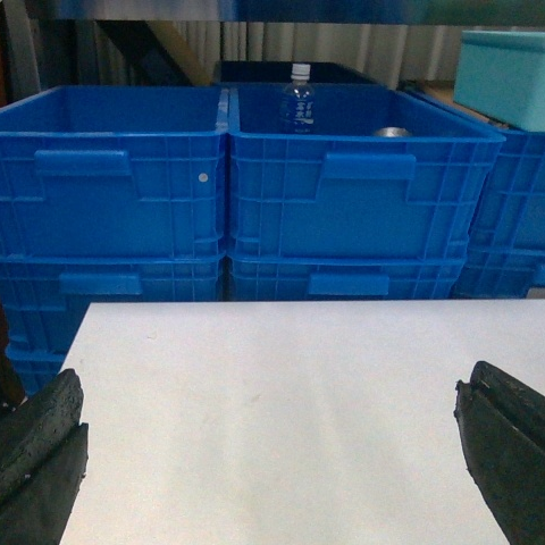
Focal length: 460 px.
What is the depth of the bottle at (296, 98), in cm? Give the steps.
Physical size ~ 5.3 cm
Edges: (282, 98), (313, 99)
Size in pixels = sqrt((313 - 282)**2 + (99 - 98)**2) = 31 px
Distance = focal length * physical size / size in pixels = 460 * 5.3 / 31 = 78.6 cm
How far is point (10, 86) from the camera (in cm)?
83.8
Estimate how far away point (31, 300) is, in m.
0.60
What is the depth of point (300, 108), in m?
0.79
